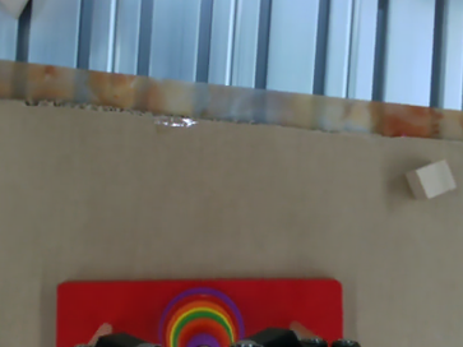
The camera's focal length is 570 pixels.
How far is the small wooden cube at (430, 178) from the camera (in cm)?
34.9
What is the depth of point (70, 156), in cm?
37.2
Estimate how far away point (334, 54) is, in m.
0.39
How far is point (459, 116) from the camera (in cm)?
39.0
